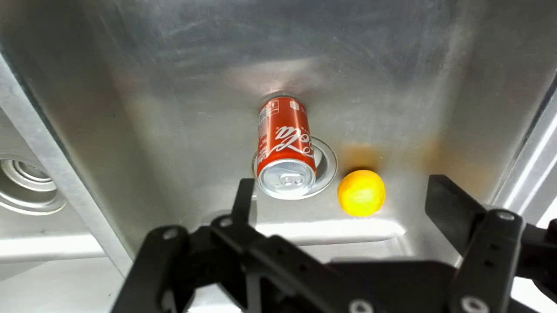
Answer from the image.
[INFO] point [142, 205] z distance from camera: 37 centimetres
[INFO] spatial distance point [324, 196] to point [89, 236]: 35 centimetres
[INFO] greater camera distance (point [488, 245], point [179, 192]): Point [179, 192]
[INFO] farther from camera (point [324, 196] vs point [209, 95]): Point [324, 196]
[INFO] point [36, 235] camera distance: 47 centimetres
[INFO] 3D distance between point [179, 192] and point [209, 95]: 15 centimetres
